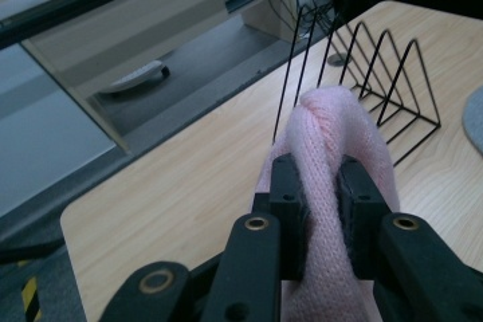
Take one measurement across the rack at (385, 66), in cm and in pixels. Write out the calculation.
Physical size ≈ 27.4 cm
Edge pixels: (286, 73), (436, 105)
Size in pixels = √((436 - 286)² + (105 - 73)²) = 153 px
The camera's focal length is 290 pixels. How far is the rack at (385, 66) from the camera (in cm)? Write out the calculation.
Distance = focal length · physical size / size in pixels = 290 · 27.4 / 153 = 51.9 cm
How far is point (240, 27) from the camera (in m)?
2.051
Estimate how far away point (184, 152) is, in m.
0.485
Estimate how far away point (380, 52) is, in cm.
55.6
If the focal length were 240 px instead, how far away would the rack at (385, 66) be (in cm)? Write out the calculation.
Distance = focal length · physical size / size in pixels = 240 · 27.4 / 153 = 43.0 cm
